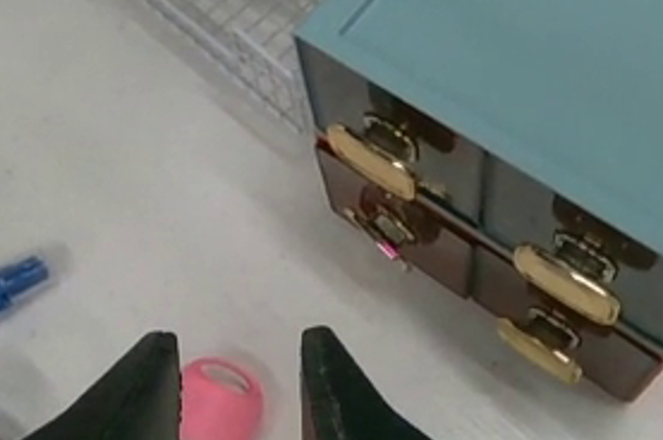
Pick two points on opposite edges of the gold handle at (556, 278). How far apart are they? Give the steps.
True size ~ 3.9 cm
Opposite edges: (515, 253), (619, 317)
Size in the image = sqrt((619 - 515)**2 + (317 - 253)**2) = 122 px
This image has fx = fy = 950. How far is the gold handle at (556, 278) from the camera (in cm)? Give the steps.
Depth = focal length * true size / size in the image = 950 * 3.9 / 122 = 30.4 cm
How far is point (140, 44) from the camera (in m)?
0.521
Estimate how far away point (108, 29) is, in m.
0.528
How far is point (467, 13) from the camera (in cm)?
32.4
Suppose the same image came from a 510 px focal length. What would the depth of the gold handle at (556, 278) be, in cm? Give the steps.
Depth = focal length * true size / size in the image = 510 * 3.9 / 122 = 16.3 cm
